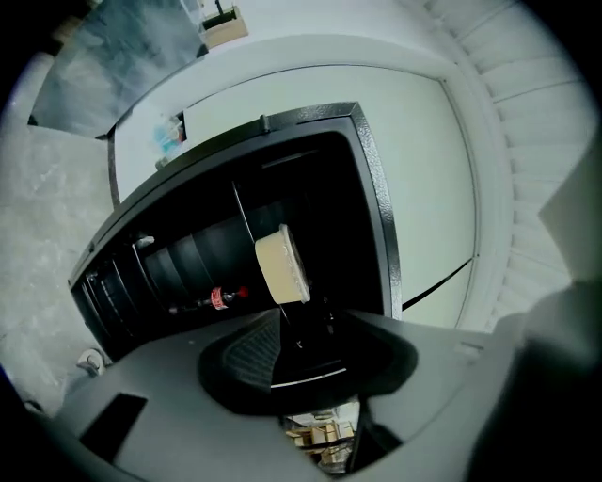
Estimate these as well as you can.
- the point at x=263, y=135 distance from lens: 12.2 cm.
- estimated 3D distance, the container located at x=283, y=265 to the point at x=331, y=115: 18.5 cm.
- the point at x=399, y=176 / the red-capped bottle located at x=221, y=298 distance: 103.7 cm.
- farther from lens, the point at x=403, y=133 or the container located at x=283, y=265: The point at x=403, y=133.
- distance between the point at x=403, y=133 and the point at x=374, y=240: 101.1 cm.
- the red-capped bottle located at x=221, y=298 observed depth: 31.9 cm.
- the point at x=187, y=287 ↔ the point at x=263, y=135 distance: 58.3 cm.
